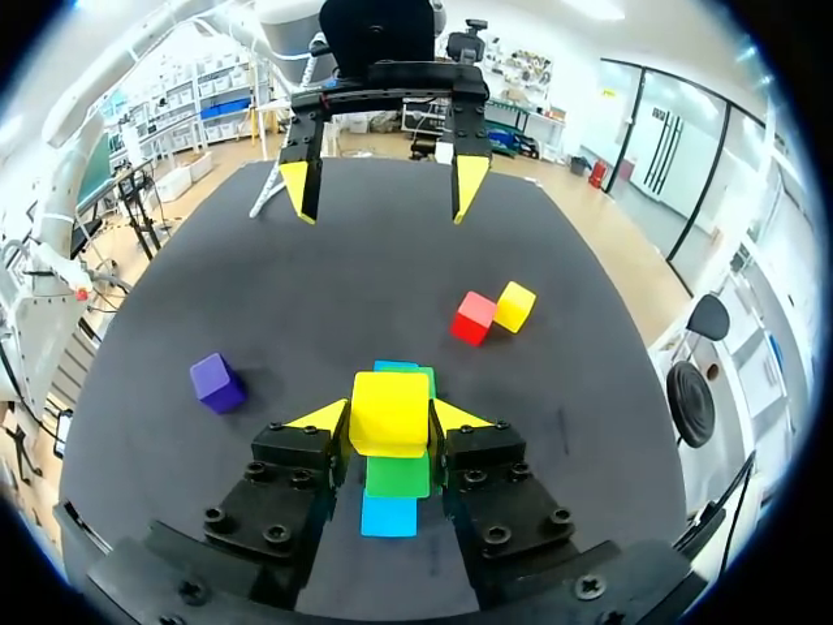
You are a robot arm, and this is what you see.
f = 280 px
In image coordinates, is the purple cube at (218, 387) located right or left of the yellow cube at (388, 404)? left
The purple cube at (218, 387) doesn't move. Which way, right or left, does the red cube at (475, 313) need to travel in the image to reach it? left
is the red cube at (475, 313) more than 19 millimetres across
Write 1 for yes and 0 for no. 1
